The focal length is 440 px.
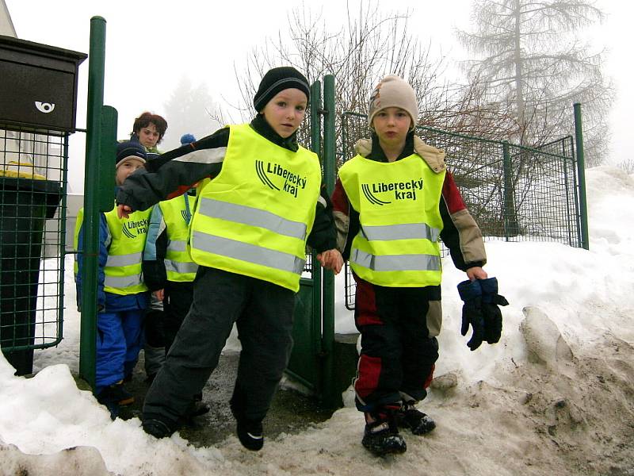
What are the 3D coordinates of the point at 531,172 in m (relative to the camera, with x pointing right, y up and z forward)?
(2.75, 0.84, 5.64)

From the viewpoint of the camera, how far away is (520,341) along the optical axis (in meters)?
3.01

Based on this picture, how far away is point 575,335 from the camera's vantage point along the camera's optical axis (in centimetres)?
327

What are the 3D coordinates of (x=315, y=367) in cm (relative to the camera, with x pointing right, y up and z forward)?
(-1, -93, 317)

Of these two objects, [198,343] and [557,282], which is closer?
[198,343]

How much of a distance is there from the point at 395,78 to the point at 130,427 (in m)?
2.14

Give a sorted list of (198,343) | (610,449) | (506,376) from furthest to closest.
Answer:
(506,376) > (610,449) > (198,343)

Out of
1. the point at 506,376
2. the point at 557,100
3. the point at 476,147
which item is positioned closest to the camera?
the point at 506,376

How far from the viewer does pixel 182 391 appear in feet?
5.89

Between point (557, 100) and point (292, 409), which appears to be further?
point (557, 100)

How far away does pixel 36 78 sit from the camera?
2066mm

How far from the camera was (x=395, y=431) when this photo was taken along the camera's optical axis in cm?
212

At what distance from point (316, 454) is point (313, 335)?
44.2 inches

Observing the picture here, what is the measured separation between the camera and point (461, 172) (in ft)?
17.8

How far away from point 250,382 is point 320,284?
126 centimetres

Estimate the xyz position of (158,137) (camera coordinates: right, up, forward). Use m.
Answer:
(-1.36, 0.86, 3.76)

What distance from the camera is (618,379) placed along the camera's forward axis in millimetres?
2783

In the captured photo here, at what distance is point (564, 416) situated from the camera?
2.41 m

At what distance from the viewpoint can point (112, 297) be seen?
2855 millimetres

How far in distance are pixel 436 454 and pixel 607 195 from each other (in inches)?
320

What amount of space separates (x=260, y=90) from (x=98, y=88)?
0.80 metres

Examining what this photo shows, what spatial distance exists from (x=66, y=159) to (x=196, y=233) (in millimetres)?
907

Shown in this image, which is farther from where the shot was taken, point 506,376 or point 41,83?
point 506,376
